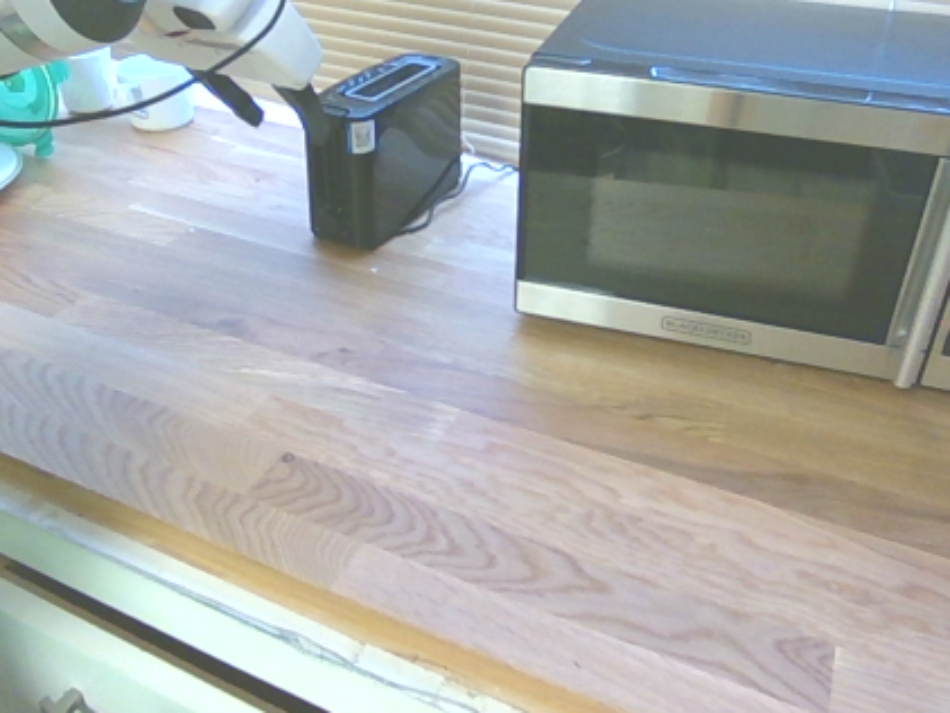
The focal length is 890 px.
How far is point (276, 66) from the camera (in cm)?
68.7
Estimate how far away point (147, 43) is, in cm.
76.3
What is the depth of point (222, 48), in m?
0.704
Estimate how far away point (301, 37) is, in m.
0.677
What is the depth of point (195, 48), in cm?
72.7
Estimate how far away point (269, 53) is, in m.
0.662
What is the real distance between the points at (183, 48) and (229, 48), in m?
0.062
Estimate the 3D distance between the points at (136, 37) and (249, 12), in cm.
16.5
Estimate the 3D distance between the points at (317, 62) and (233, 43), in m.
0.066
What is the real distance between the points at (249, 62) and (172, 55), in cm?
10.0
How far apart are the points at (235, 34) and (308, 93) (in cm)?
11.1
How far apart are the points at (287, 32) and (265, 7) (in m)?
0.024
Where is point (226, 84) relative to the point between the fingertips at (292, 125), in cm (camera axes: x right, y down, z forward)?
-5.4, -3.3, -2.5
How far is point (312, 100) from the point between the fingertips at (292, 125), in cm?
7.2
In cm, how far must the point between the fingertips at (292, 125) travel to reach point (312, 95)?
7.5
